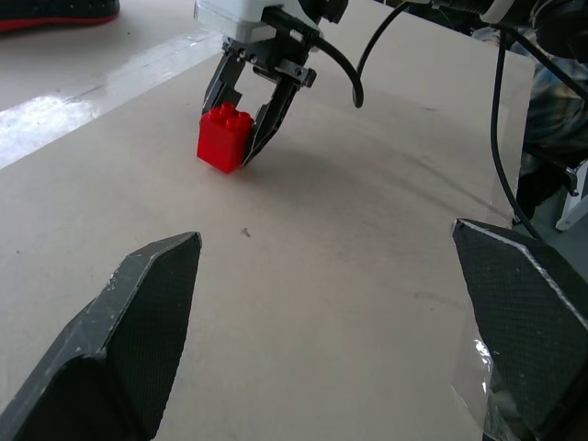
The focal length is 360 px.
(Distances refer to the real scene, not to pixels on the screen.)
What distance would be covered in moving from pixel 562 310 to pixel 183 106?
1.058 feet

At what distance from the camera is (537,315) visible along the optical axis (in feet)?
0.22

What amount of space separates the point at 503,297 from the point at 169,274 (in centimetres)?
7.3

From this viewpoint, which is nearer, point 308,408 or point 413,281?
point 308,408

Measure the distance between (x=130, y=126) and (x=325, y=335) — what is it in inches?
8.98

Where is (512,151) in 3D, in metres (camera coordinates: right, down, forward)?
(0.220, -0.071, 0.361)

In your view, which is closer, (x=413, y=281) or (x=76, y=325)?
(x=76, y=325)

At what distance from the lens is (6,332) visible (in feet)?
0.57

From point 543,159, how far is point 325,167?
82.9 centimetres

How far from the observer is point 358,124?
35.2 cm

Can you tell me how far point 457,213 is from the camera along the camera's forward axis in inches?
11.34

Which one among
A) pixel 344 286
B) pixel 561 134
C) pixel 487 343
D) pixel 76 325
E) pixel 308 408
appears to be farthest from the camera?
pixel 561 134

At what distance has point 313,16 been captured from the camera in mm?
257

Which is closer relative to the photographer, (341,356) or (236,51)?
(341,356)

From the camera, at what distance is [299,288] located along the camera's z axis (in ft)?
0.72

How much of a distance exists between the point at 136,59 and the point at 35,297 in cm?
27.6

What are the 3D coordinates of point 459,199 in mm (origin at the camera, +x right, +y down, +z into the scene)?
(138, -18, 300)

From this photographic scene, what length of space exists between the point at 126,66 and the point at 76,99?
2.75 inches

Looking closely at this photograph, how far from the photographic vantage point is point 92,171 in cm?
25.6

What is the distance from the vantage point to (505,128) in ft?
1.29

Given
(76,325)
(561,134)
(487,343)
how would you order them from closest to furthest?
(76,325)
(487,343)
(561,134)

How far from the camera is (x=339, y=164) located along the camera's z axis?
1.002ft

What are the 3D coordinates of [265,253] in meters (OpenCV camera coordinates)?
(-0.019, 0.020, 0.233)
